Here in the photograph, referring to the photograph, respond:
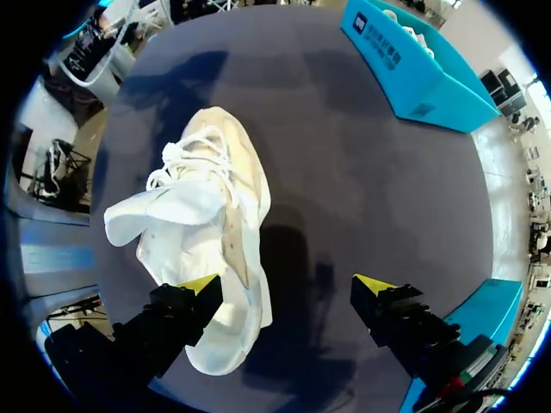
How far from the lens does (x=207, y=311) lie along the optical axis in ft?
0.255

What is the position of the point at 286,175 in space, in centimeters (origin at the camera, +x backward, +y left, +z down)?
(-23.3, 0.2, -4.8)

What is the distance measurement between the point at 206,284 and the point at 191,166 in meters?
0.104

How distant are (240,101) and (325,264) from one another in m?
0.275

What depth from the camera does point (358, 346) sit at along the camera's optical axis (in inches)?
8.20

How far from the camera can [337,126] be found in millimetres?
246

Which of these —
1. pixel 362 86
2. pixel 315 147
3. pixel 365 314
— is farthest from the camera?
pixel 362 86

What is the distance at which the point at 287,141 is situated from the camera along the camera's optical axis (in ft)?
0.783

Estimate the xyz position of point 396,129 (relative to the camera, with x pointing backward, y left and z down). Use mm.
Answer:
(-252, -190, -144)

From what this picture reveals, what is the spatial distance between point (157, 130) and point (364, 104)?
365 millimetres

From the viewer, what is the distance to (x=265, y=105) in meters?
0.245

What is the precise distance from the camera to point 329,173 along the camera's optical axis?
236mm

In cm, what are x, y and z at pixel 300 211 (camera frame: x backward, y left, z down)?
(-22.8, -1.6, -0.1)

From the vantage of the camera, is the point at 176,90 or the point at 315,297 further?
the point at 176,90

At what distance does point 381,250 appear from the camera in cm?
22.7

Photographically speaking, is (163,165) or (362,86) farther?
(362,86)

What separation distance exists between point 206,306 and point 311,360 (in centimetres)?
23.0

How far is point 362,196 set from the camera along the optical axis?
235 mm

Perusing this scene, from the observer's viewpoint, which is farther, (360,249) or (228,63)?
(228,63)

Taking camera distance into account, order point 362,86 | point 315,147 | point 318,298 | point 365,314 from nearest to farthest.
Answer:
point 365,314
point 318,298
point 315,147
point 362,86

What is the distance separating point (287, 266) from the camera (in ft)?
0.722

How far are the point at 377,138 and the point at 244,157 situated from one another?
209 mm

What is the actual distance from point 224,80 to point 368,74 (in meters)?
0.284
